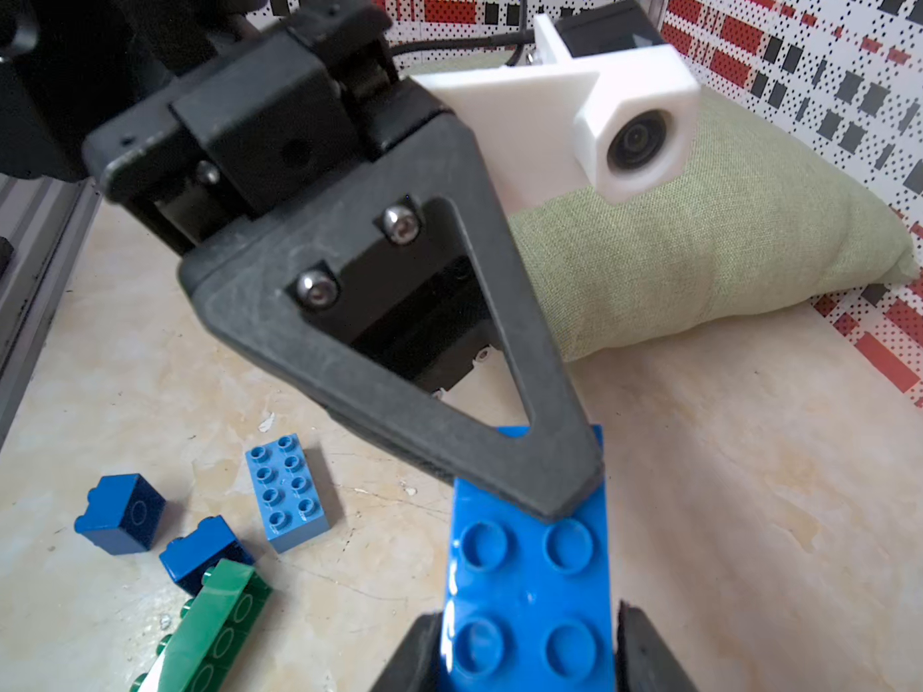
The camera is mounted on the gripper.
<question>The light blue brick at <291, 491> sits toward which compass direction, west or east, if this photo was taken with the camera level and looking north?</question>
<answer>West.</answer>
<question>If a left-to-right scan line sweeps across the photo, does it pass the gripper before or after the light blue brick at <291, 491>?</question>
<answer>After.</answer>
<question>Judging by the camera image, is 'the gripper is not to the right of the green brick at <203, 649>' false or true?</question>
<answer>False.</answer>
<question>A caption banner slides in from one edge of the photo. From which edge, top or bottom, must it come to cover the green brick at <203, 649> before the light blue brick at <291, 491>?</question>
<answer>Bottom.</answer>
